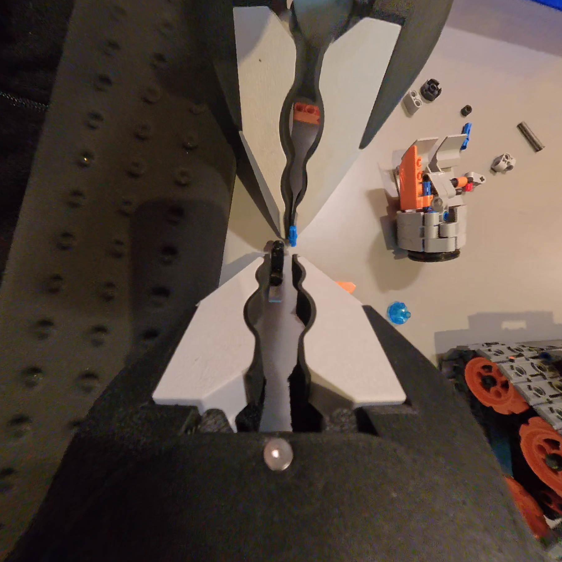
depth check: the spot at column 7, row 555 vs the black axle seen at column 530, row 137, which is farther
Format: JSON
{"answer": "black axle seen at column 530, row 137"}
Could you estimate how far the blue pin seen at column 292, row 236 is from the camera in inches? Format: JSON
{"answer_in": 6.0}
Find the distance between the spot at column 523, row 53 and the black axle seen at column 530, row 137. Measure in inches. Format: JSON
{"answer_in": 3.5}
